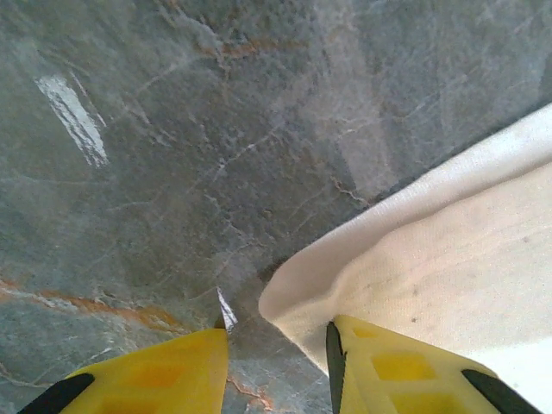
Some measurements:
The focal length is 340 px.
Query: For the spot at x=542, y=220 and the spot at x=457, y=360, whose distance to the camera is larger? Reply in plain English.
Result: In terms of distance to the camera, between the spot at x=542, y=220 and the spot at x=457, y=360 the larger belongs to the spot at x=542, y=220.
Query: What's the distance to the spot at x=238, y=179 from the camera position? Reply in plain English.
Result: The estimated depth of the spot at x=238, y=179 from the camera is 71 mm.
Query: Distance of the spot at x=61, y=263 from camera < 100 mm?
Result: yes
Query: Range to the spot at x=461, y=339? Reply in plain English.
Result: The distance between the lens and the spot at x=461, y=339 is 103 mm.
